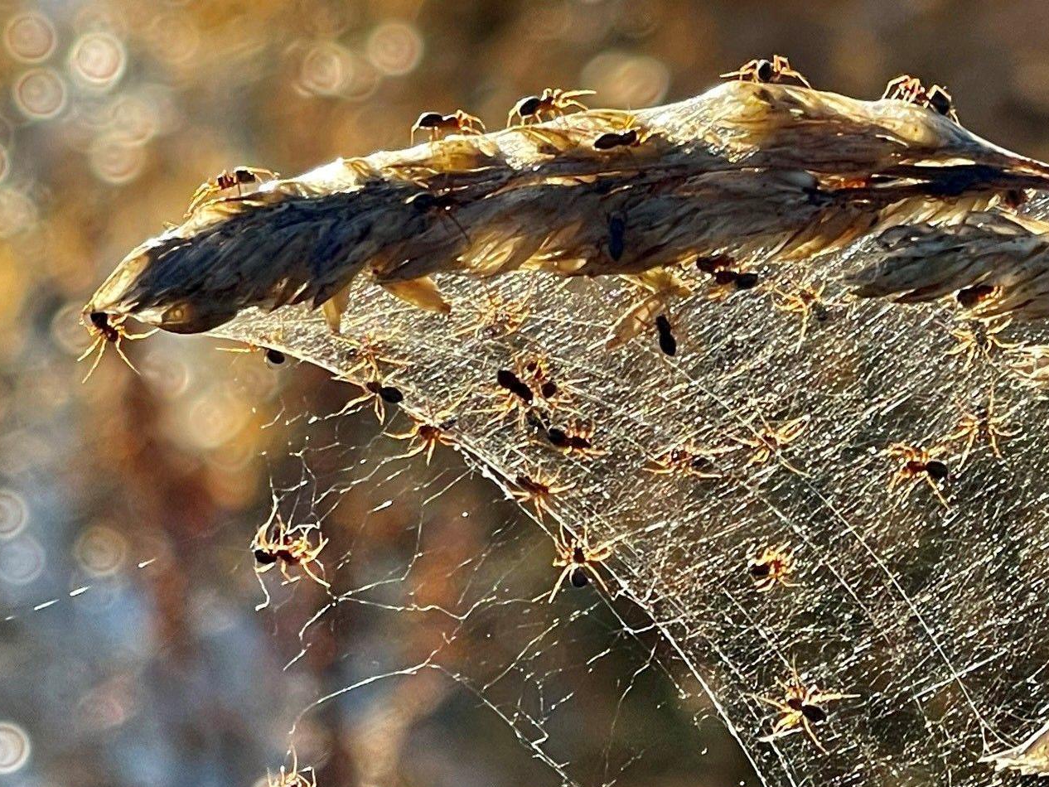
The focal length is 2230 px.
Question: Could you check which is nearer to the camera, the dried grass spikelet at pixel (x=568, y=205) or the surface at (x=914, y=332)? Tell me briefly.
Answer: The dried grass spikelet at pixel (x=568, y=205), I think.

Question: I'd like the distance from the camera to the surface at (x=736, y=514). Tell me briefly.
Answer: The depth is 15.3 cm.

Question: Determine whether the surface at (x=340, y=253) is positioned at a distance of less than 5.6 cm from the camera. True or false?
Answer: false

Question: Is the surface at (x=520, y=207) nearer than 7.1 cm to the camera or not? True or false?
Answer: false

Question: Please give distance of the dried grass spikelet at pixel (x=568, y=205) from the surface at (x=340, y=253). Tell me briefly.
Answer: Close to 1.1 cm.

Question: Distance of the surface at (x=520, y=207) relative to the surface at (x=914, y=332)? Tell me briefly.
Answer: I get 4.3 cm.

